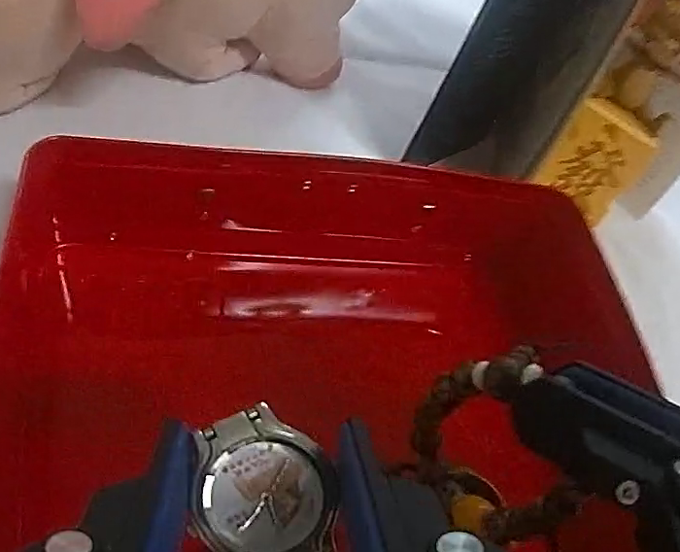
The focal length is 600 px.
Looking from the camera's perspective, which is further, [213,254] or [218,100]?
[218,100]

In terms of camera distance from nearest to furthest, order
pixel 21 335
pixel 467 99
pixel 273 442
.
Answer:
pixel 273 442 → pixel 21 335 → pixel 467 99

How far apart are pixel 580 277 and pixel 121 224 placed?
212 mm

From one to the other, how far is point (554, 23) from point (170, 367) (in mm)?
268

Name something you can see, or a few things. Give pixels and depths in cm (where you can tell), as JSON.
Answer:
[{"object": "open book", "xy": [582, 43], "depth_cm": 27.2}, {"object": "bracelet", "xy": [455, 403]}, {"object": "silver wristwatch", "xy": [261, 500], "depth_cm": 11.2}, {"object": "red tray", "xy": [261, 198], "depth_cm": 25.1}]

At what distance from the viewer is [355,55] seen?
41.8cm

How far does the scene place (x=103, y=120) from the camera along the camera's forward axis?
303 millimetres

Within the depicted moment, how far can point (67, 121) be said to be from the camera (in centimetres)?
29.5

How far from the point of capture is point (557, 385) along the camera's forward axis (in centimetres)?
13.1

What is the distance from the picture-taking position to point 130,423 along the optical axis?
0.216 metres

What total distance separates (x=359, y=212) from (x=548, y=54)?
0.500ft

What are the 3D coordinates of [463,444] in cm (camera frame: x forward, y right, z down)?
(25.8, 5.7, 7.5)

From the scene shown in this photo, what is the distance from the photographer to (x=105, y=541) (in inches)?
3.10

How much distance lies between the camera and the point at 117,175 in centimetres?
22.3

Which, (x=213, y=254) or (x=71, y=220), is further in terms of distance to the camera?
(x=213, y=254)

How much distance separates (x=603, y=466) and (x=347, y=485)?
0.187ft

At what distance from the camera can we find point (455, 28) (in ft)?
1.655

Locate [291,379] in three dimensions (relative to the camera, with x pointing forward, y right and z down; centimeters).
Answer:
(25.1, -2.0, 4.4)
